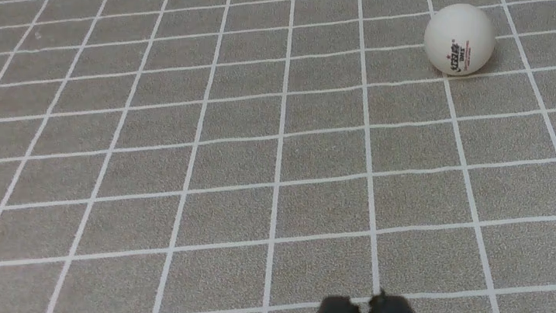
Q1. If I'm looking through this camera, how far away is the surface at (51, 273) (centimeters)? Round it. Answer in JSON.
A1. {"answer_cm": 33}

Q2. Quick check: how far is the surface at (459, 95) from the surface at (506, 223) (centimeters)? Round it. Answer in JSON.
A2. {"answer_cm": 10}

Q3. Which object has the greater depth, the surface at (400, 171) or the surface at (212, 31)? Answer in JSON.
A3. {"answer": "surface at (212, 31)"}

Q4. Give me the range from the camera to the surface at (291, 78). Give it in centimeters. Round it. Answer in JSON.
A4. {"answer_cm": 43}

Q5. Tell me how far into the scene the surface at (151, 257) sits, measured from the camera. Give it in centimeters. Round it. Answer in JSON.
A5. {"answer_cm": 33}

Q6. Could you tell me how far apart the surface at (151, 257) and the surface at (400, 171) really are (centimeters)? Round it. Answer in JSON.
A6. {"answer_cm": 13}

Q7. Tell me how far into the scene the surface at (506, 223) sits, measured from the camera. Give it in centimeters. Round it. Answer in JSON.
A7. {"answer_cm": 31}

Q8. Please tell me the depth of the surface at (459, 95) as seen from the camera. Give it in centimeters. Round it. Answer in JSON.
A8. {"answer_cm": 39}

